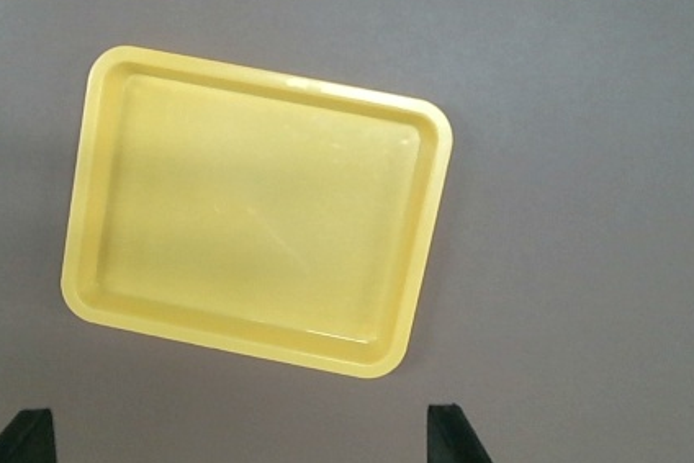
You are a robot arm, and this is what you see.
How far does the camera sit from the yellow tray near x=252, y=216, in metres?
0.608m.

